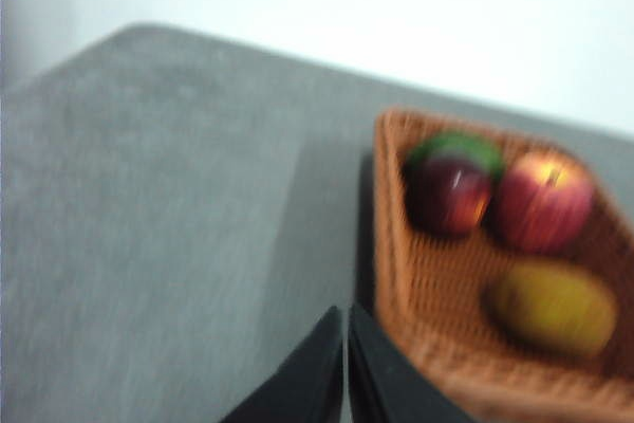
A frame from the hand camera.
If the dark purple-red fruit at [449, 197] were shoved to the left across the picture, would it head toward the middle or the edge?
(a) the edge
(b) the middle
b
For the longest reach from an image edge to the red apple at [544, 203], should the arm enter from the right or left edge?
(a) left
(b) right
a
Scanning the image from right to left, is the dark purple-red fruit at [449, 197] passed before the golden fruit at [552, 309]?
(a) yes
(b) no
b
From the camera's own point of view, is the golden fruit at [552, 309] toward its right or left?
(a) left
(b) right
b
Which direction, left or right, would a camera pan that heads toward the wicker basket at [423, 343]?
(a) right
(b) left
a
Should a rope on the red apple at [544, 203] be pulled leftwards to centre it in the frame?
(a) no
(b) yes
b
